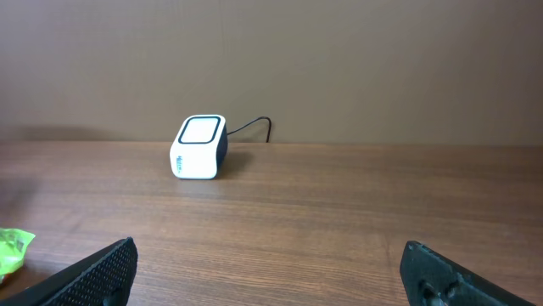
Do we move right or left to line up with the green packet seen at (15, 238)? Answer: left
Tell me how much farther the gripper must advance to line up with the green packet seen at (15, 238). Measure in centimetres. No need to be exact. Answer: 17
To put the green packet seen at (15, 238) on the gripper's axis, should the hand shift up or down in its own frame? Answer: down
